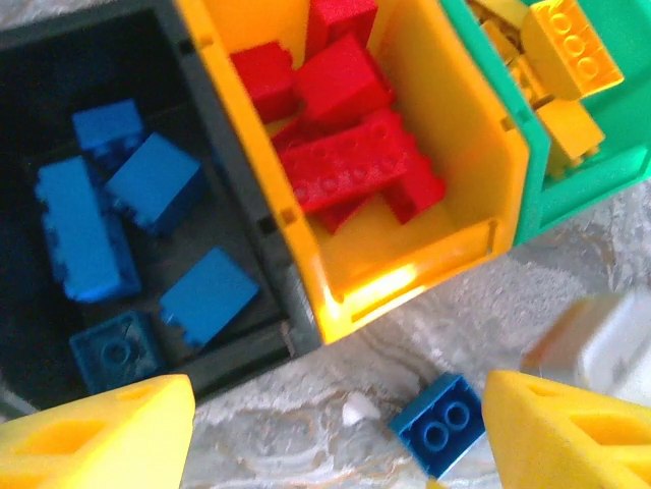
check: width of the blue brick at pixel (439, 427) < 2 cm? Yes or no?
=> No
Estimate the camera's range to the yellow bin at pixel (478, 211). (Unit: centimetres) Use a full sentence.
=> The z-distance from the camera to the yellow bin at pixel (478, 211) is 22.5 cm.
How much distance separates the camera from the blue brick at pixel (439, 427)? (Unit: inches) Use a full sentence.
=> From the lens, the blue brick at pixel (439, 427) is about 8.3 in away.
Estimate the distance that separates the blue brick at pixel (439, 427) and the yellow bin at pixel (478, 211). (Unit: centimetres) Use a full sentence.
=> Taking depth into account, the blue brick at pixel (439, 427) and the yellow bin at pixel (478, 211) are 11.9 cm apart.
